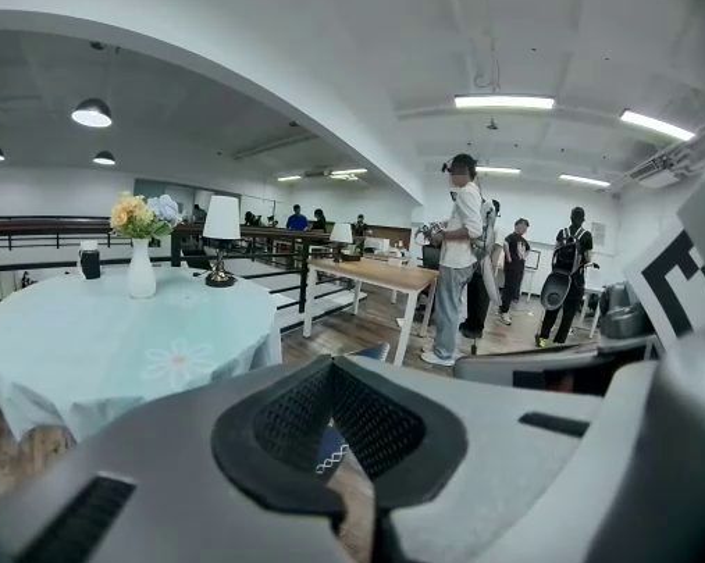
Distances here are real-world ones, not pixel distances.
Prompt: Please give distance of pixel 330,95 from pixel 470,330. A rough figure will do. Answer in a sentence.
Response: The vector from pixel 330,95 to pixel 470,330 has a length of 11 ft.

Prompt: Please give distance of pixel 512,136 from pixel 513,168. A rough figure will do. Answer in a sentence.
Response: The vector from pixel 512,136 to pixel 513,168 has a length of 3 ft.

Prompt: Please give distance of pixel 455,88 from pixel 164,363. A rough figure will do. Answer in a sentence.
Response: The vector from pixel 455,88 to pixel 164,363 has a length of 14 ft.

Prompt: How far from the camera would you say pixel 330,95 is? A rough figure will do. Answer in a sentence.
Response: Relative to the camera, pixel 330,95 sits at a depth of 6 ft.

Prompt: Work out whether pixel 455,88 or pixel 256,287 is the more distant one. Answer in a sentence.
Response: Between pixel 455,88 and pixel 256,287, the greater distance from the camera belongs to pixel 455,88.

